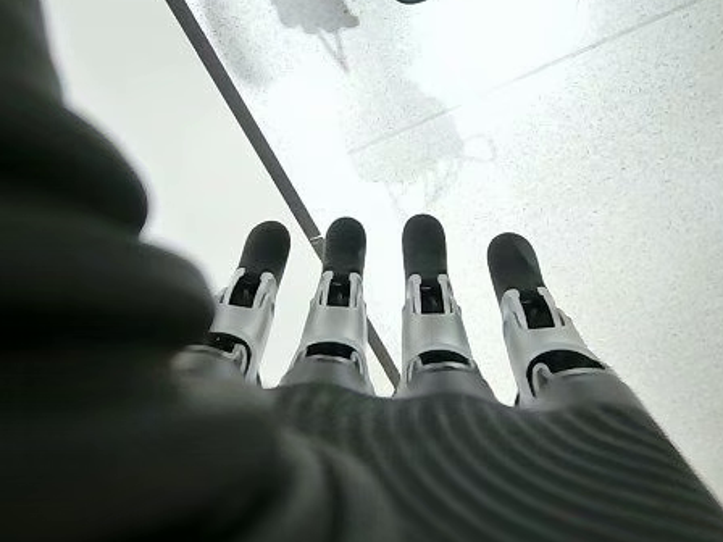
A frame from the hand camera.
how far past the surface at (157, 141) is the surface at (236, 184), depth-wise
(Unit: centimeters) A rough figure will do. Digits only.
10
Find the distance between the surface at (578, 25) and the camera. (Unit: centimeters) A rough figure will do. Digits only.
52
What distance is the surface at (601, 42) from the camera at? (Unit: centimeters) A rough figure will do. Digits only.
53
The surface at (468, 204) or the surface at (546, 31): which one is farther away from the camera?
surface at (468, 204)
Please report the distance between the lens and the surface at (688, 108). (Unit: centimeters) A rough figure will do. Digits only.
56
